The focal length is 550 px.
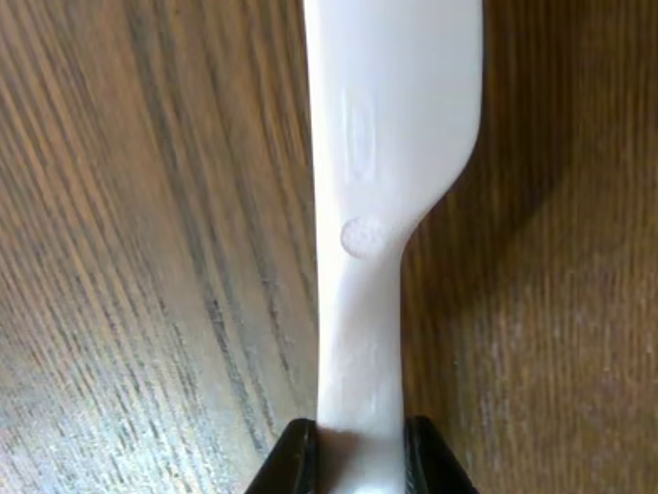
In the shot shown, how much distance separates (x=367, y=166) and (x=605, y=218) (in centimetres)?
5.1

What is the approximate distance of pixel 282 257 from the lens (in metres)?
0.104

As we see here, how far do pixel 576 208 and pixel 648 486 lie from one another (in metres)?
0.073

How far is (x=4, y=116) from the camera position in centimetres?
9.8

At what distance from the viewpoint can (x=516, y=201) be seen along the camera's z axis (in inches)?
3.83

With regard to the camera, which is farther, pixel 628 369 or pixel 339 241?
pixel 628 369

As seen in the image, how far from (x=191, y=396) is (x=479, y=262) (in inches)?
2.61

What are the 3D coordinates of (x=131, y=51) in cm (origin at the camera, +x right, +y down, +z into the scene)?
(-3.2, -3.2, 9.2)

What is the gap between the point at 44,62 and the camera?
94 mm

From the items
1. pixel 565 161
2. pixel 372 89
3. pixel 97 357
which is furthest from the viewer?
pixel 97 357

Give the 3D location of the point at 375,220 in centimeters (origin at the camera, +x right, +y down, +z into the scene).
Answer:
(0.7, -0.4, 7.8)

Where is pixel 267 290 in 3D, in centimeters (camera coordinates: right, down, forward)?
(-1.2, 0.8, 10.7)

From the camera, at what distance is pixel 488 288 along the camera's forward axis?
10.4cm

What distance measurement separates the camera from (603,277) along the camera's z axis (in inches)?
4.01

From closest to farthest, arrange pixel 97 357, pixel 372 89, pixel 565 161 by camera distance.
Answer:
pixel 372 89 → pixel 565 161 → pixel 97 357

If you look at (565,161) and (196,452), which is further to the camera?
(196,452)

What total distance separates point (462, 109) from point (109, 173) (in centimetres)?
6.4

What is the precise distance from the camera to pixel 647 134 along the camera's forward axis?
92 millimetres

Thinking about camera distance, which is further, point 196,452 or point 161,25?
point 196,452

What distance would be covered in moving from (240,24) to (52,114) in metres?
0.037

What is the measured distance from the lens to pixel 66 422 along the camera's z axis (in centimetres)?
12.1

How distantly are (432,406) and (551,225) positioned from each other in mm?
46

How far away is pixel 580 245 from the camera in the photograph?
0.327 feet
